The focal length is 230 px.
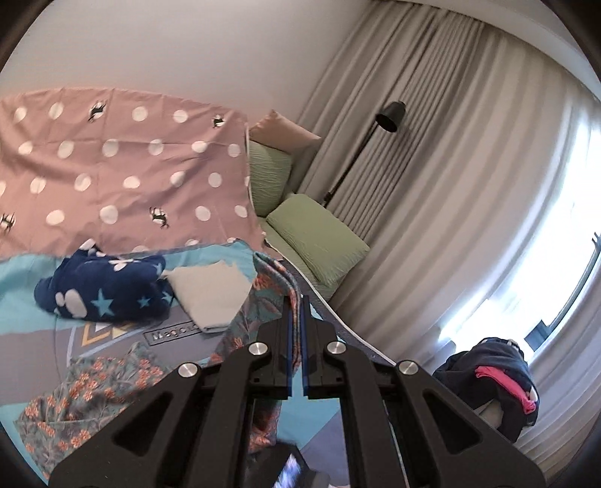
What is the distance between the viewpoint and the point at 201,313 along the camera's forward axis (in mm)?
460

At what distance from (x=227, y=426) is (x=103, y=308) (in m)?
0.47

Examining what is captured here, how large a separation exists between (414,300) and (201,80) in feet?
5.29

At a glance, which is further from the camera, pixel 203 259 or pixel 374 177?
pixel 374 177

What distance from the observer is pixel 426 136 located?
3.131 ft

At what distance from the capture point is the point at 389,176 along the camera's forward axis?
112.0 centimetres

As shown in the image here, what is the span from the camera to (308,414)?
38.2 centimetres

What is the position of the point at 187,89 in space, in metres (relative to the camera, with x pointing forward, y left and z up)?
(0.833, 0.530, 0.743)

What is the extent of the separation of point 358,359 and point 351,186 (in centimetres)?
129.6

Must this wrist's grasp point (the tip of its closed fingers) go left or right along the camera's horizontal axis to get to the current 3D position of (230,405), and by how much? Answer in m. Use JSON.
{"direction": "left", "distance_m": 0.019}

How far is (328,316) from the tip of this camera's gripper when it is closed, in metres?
0.76

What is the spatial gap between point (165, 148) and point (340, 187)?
3.183ft

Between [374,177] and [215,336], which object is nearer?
[215,336]

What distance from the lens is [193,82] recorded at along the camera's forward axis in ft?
2.73

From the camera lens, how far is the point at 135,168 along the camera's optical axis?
0.69 meters

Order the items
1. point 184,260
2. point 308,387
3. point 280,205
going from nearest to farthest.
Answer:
point 308,387
point 184,260
point 280,205

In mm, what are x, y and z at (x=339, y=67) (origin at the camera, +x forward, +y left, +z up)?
(1221, -289, 1213)

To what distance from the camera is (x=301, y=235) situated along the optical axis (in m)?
1.19

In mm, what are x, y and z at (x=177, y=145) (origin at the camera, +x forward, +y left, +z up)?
(827, 516, 426)

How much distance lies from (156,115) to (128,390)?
986 mm

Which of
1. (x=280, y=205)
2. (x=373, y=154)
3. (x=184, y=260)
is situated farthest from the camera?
(x=280, y=205)

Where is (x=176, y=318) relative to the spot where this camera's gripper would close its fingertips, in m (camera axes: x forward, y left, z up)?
(0.317, 0.270, -0.131)

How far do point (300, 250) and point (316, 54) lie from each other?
1305 mm

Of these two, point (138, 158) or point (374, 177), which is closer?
point (138, 158)

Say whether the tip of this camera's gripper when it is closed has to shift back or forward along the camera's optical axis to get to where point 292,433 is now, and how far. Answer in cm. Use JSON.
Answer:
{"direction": "forward", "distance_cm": 19.8}

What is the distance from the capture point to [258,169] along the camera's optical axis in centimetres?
119.6

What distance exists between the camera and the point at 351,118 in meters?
1.23
